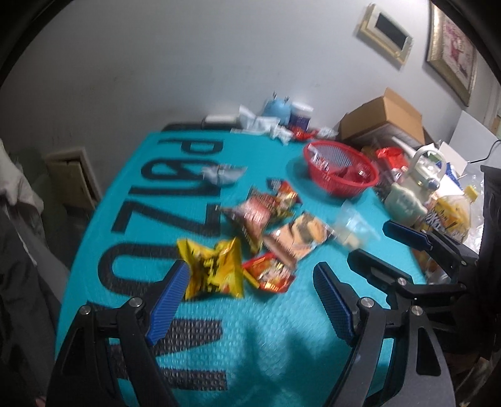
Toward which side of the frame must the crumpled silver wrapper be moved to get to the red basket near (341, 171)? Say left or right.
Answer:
right
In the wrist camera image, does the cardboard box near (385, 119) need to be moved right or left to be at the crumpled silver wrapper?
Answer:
left
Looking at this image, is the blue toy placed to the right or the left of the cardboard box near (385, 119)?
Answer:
left
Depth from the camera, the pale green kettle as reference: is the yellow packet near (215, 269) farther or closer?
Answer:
closer
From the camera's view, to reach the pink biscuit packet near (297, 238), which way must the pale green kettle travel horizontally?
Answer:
left
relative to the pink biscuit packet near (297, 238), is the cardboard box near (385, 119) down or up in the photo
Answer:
up
